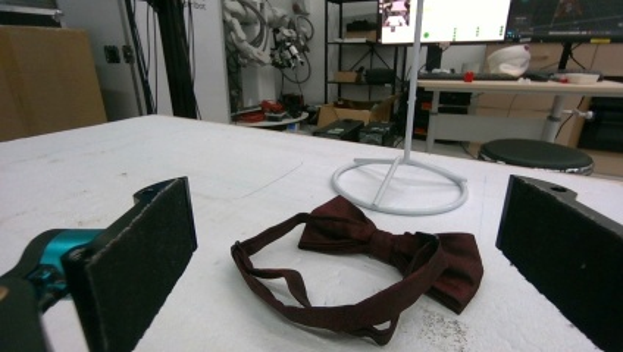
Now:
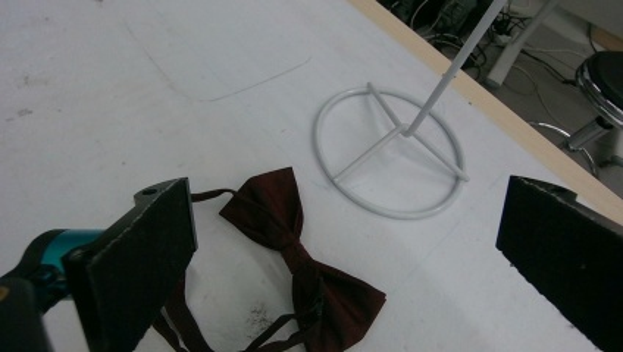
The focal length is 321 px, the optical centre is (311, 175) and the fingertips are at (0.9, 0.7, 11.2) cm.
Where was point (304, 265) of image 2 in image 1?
[397, 239]
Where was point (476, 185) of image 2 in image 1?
[475, 185]
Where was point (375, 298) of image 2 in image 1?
[468, 239]
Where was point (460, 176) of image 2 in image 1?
[459, 180]
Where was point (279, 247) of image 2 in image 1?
[366, 239]
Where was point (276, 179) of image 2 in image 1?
[333, 205]
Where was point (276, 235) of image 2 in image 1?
[358, 232]
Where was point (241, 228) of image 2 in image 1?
[323, 248]
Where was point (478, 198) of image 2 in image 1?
[483, 189]
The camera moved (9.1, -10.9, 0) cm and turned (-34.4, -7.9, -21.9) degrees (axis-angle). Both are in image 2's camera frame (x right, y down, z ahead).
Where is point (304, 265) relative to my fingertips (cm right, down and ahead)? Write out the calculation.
Same point in image 1: (397, 239)
Lens distortion: small
Corrected for the turn = (397, 239) rotated by (34.4, 7.9, 21.9) degrees = (456, 82)
Parallax in y = 82 - 265 = -183 px
Pixels from centre = 82 - 175 = -93 px
Depth = (focal length * move down - pixels from centre * move ahead) / parallax = (321 * (-10.9) - (-93) * 0) / (-183) = (-3498.9 - 0) / (-183) = -3498.9 / (-183) = 19.1 cm
Right of the camera = (x - centre x) * depth / focal length = (304 - 311) * 19.1 / 321 = -0.4 cm
Down from the camera = (y - centre y) * depth / focal length = (265 - 175) * 19.1 / 321 = 5.4 cm
From the fingertips = (right, down, depth) - fingertips = (-0.4, 5.4, 19.1) - (0.9, 0.7, 11.2) = (-1.3, 4.7, 7.9) cm
Would the fingertips close on that exact spot? no
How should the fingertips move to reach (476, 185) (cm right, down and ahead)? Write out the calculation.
Same point in image 1: (475, 185)
Lens distortion: small
Corrected for the turn = (475, 185) rotated by (34.4, 7.9, 21.9) degrees = (581, 58)
Parallax in y = 58 - 185 = -127 px
Pixels from centre = 58 - 175 = -117 px
Depth = (focal length * move down - pixels from centre * move ahead) / parallax = (321 * (-10.9) - (-117) * 0) / (-127) = (-3498.9 - 0) / (-127) = -3498.9 / (-127) = 27.6 cm
Right of the camera: about 14.4 cm
Down from the camera: about 0.9 cm
From the fingertips = (right, down, depth) - fingertips = (14.4, 0.9, 27.6) - (0.9, 0.7, 11.2) = (13.5, 0.2, 16.4) cm
Would the fingertips close on that exact spot? no
